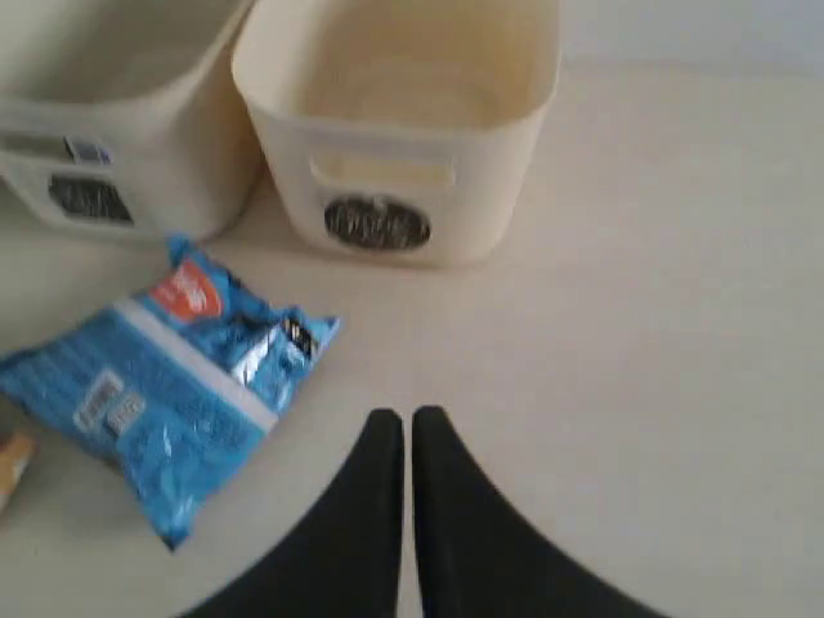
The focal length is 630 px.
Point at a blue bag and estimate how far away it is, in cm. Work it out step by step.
Pixel: (175, 380)
Opposite edges: (90, 452), (243, 285)
Apparent span = sqrt((243 - 90)^2 + (452 - 285)^2) = 226 px
Actual span ≈ 12.6 cm
Depth = focal length * actual span / apparent span = 630 * 12.6 / 226 = 35.1 cm
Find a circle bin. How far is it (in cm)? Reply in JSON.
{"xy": [399, 110], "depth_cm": 52.8}
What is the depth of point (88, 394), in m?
0.335
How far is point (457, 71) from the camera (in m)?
0.550
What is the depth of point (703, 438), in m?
0.371
